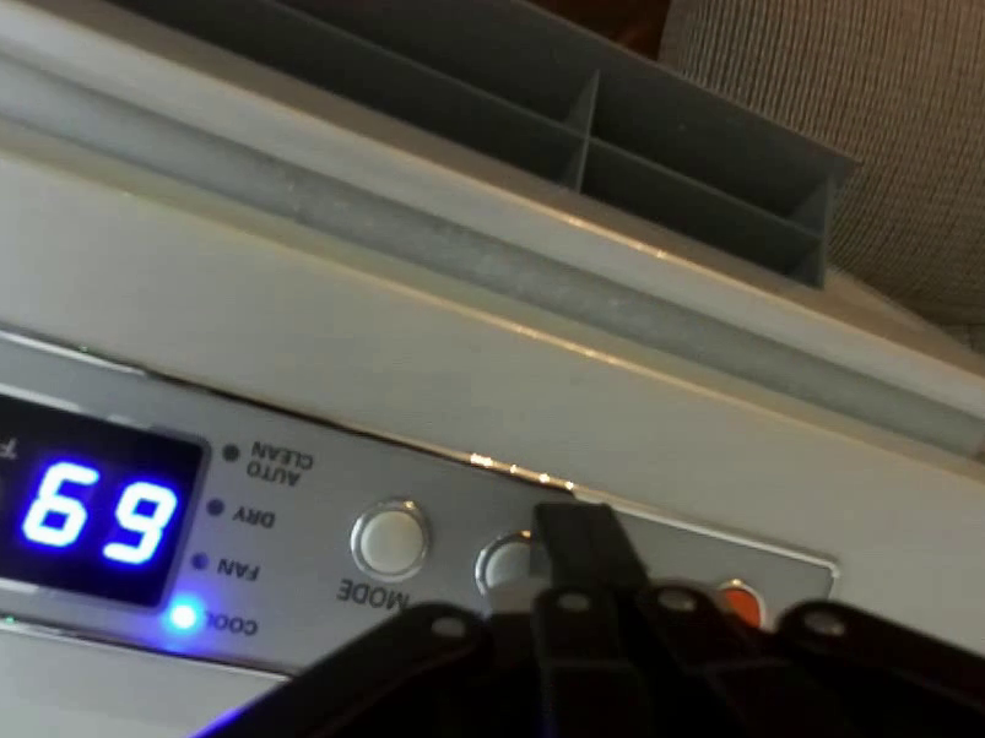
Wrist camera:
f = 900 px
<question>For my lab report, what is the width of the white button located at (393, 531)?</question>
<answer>around 1.4 centimeters</answer>
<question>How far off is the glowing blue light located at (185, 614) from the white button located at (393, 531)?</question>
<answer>around 4.0 centimeters</answer>
